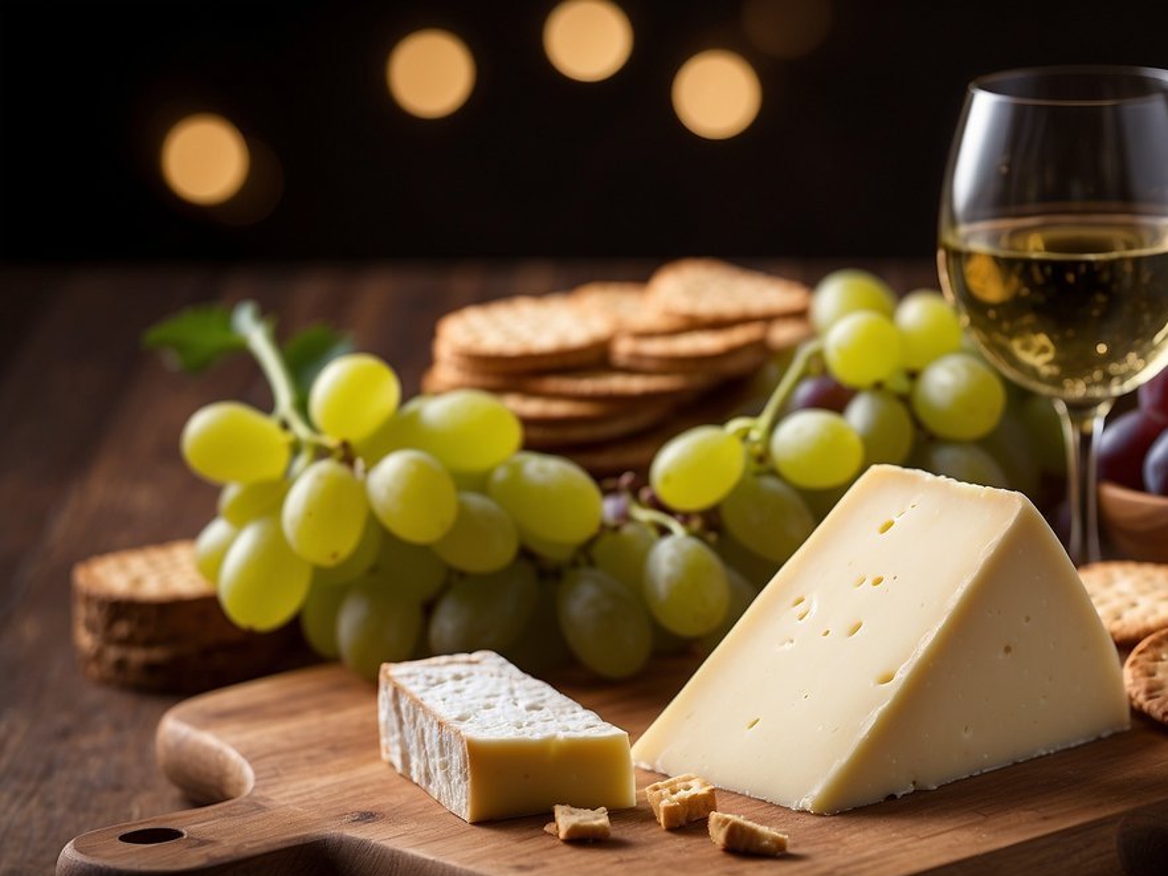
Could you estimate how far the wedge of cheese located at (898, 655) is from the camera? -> 79.1 centimeters
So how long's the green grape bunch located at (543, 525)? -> 25.2 centimeters
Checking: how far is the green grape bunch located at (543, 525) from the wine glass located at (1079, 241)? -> 17.4 centimeters
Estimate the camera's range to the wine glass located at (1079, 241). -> 88.3 centimeters
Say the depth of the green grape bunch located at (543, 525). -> 88.8 centimeters
